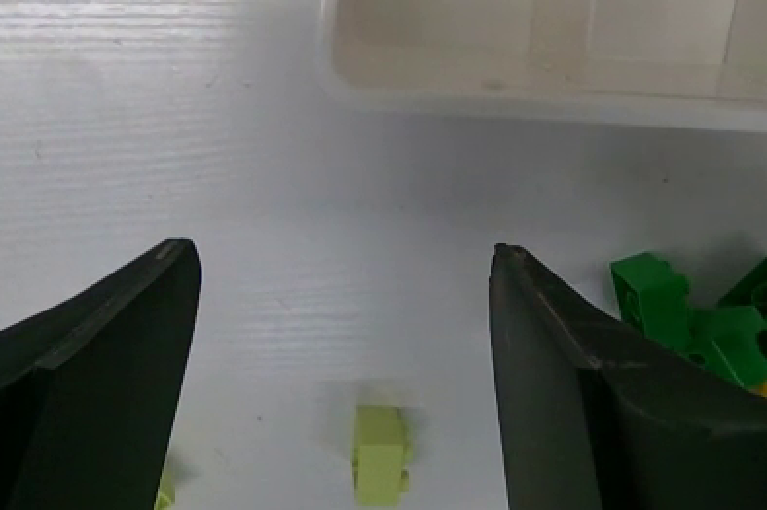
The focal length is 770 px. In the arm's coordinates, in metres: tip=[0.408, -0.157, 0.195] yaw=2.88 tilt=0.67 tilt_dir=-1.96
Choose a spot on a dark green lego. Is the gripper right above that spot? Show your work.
Dark green lego: at (649, 289)
Spot straight below the gripper: (308, 124)
Offset right in the picture ≈ 0.143 m
Offset up in the picture ≈ -0.067 m
Picture right, in the arm's axes = (cos(yaw), sin(yaw)) = (cos(2.88), sin(2.88)) = (-0.966, 0.259)
Picture up, in the arm's axes = (-sin(yaw), cos(yaw)) = (-0.259, -0.966)
Move = offset right · picture right + offset up · picture up = 0.143 · (-0.966, 0.259) + (-0.067) · (-0.259, -0.966) = (-0.121, 0.102) m
New position = tip + move = (0.408, -0.157) + (-0.121, 0.102) = (0.287, -0.055) m
Length of the move = √((-0.121)² + 0.102²) = 0.158 m
Lined up (within 0.02 m)? 0.158 ≥ 0.02, so no
